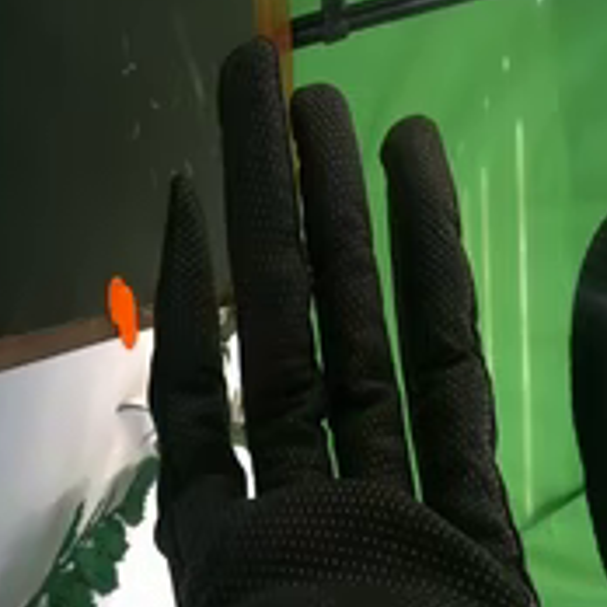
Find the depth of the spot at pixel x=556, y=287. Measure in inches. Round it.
47 in, roughly.

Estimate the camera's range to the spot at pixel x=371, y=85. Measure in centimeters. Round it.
Roughly 133 cm.

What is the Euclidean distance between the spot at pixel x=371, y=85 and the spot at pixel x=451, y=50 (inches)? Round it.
Just about 11 in.

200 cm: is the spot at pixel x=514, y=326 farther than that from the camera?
No.

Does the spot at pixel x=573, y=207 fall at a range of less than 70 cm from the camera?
No.

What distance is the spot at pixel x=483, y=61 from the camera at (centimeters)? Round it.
I'd say 126 cm.

